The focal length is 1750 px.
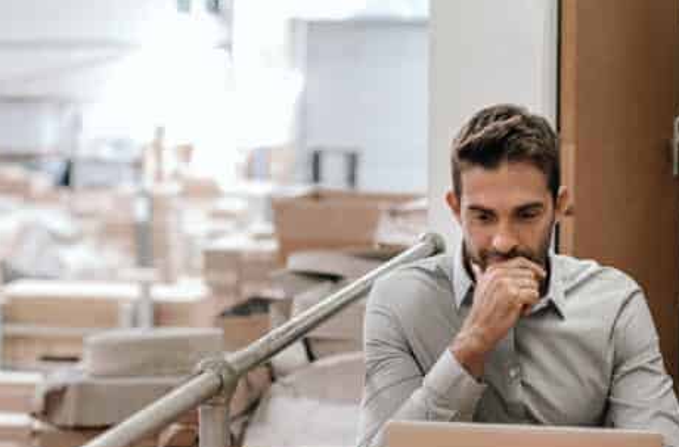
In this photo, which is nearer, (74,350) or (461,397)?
(461,397)

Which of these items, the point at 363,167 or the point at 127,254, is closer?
the point at 127,254

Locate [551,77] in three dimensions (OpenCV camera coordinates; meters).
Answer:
(0.53, -0.37, 4.42)

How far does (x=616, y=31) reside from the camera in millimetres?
4779

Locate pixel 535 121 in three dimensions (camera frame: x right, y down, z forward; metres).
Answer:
(0.31, -0.16, 2.78)

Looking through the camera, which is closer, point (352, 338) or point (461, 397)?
point (461, 397)

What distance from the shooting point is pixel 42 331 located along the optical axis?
329 inches

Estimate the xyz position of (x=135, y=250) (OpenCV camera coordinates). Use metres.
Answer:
(-1.43, 0.19, 12.19)

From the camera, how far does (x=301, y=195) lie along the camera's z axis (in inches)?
254

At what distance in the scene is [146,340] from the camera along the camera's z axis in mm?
4459

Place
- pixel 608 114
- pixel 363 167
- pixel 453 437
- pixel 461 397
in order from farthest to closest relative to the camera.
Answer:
pixel 363 167 → pixel 608 114 → pixel 461 397 → pixel 453 437

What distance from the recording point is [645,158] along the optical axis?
5126 mm

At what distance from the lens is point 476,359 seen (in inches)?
103

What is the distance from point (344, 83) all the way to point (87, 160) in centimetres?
268

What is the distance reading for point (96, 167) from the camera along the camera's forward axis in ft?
54.4

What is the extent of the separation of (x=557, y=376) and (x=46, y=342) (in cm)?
588

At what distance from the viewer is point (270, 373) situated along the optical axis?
4.61 meters

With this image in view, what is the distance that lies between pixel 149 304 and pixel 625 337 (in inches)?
230

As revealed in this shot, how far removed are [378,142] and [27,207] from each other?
368 centimetres

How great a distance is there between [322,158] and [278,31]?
1886 mm

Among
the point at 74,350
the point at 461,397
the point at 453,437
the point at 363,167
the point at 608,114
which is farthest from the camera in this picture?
the point at 363,167

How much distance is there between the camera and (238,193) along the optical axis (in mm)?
12795

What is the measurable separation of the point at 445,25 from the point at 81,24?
44.2 ft
